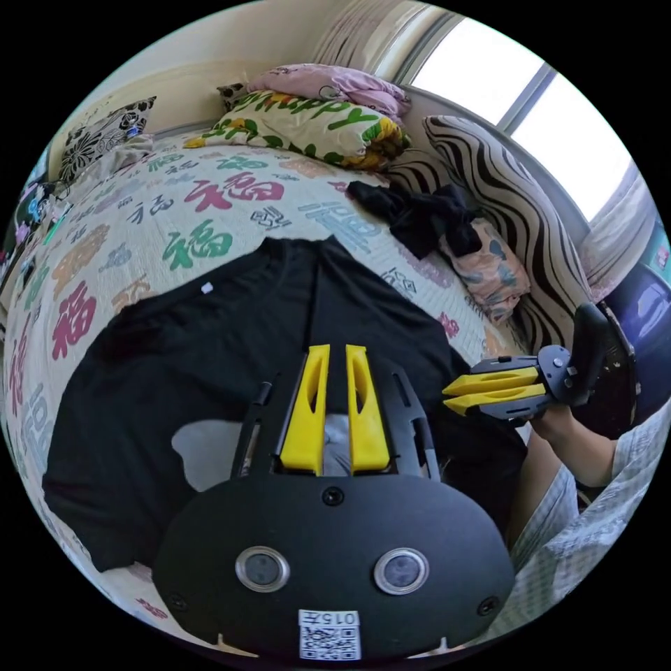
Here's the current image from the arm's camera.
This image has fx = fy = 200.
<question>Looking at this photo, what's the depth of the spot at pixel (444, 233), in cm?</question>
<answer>49.5 centimeters</answer>
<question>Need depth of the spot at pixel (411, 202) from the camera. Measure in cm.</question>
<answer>47.9 centimeters</answer>
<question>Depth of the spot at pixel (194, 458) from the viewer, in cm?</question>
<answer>15.4 centimeters</answer>
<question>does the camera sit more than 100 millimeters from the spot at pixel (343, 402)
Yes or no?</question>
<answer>Yes</answer>
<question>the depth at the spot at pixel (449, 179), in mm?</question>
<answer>624 millimeters</answer>
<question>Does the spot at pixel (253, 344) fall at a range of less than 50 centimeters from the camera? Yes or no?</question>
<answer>Yes</answer>
